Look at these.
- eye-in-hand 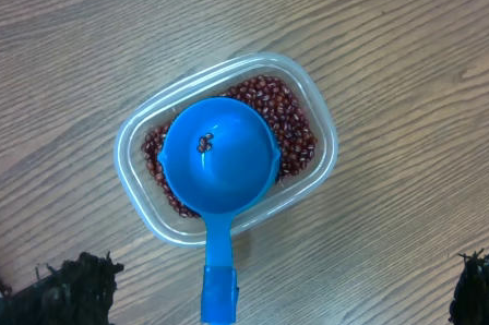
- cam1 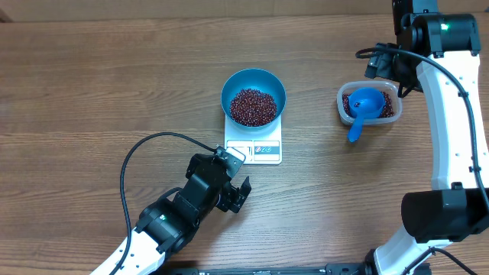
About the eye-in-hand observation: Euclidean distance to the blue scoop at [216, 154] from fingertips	8.0 inches.
